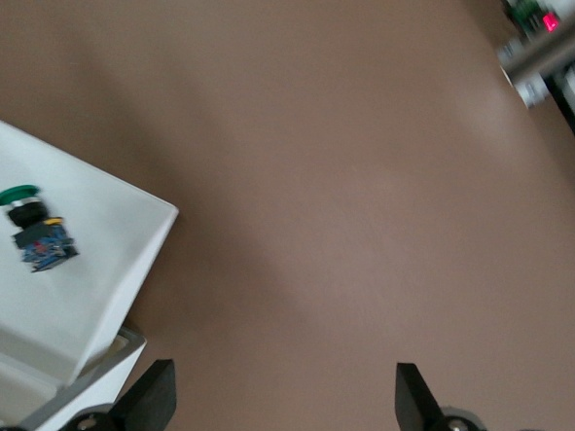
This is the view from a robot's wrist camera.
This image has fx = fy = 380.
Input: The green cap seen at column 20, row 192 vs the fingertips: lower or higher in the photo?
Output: The green cap seen at column 20, row 192 is higher in the photo.
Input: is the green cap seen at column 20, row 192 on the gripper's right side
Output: No
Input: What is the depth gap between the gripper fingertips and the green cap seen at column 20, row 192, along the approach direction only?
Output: Close to 201 mm.
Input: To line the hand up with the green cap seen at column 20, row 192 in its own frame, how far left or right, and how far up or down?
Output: Move 264 mm to the left and 78 mm up.
